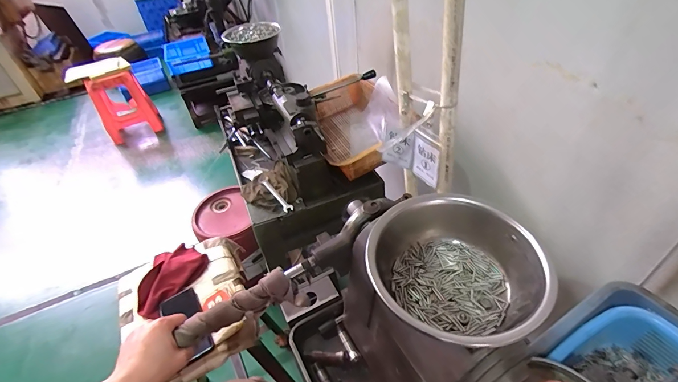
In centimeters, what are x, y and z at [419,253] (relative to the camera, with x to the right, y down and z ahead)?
(10.0, 7.8, 42.5)

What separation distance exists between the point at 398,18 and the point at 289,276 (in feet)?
1.375

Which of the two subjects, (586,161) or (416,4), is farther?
(416,4)

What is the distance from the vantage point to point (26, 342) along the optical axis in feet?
4.820

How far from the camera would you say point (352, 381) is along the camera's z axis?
1.938ft

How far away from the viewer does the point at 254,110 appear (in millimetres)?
950

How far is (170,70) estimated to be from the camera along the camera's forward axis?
2.533 meters

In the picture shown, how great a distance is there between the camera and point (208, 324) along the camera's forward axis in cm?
44.7

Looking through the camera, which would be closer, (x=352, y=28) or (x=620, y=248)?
(x=620, y=248)

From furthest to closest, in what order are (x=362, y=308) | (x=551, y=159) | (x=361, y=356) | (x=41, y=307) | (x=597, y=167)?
(x=41, y=307)
(x=551, y=159)
(x=597, y=167)
(x=361, y=356)
(x=362, y=308)

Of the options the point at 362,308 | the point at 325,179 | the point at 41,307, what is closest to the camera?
the point at 362,308

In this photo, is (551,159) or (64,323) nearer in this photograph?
(551,159)

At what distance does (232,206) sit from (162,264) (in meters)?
0.715

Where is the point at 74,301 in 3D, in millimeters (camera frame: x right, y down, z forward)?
(-1240, 519, 1588)

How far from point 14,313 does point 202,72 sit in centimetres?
183.4

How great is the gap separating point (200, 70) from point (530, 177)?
2.451m

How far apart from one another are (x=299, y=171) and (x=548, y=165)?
1.901ft

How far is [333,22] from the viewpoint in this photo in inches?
60.72

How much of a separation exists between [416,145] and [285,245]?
1.613 feet

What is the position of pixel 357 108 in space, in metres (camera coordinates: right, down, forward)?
(0.071, -0.316, 1.299)

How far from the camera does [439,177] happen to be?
1.971 ft

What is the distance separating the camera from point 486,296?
375mm

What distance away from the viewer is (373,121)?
3.746 feet
